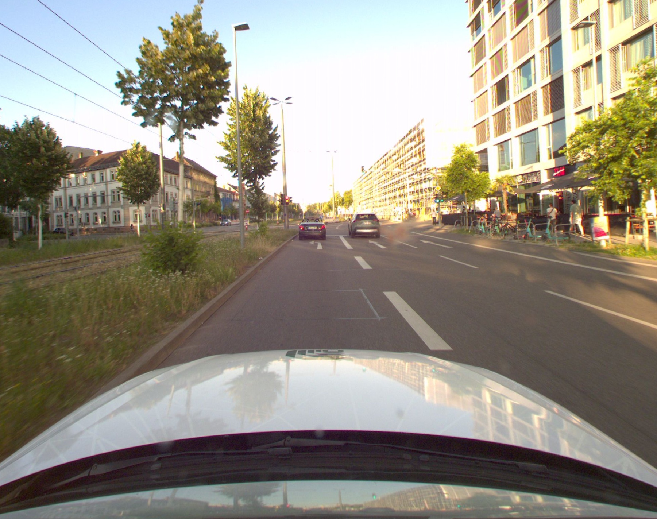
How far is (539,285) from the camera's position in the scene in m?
7.74

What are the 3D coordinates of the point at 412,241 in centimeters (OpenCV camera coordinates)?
(447, -98, 1943)

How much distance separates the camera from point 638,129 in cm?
1159

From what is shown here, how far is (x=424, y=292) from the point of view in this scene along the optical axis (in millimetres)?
7092

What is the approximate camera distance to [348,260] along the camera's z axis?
467 inches

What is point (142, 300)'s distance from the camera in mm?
5339

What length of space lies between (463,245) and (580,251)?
4422mm

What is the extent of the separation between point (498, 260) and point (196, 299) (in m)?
9.51

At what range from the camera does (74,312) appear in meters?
4.95

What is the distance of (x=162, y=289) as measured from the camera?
5.52 m

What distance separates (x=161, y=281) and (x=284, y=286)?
8.36ft

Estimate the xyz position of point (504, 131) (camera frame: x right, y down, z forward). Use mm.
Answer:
(18077, -13169, 36325)

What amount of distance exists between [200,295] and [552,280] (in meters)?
7.48

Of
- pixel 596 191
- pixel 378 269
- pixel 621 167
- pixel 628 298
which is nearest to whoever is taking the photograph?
pixel 628 298

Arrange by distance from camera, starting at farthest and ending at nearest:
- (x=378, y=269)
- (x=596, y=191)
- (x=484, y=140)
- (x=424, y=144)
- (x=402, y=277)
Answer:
(x=424, y=144), (x=484, y=140), (x=596, y=191), (x=378, y=269), (x=402, y=277)

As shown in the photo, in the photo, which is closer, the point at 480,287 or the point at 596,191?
the point at 480,287

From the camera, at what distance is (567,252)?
45.1 ft

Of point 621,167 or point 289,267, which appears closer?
point 289,267

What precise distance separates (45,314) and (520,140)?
38778 mm

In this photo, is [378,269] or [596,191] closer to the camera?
[378,269]

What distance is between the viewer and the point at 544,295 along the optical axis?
6804 mm

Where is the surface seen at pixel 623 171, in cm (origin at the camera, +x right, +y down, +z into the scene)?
(1043, -312, 1288)

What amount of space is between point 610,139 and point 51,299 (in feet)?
47.8
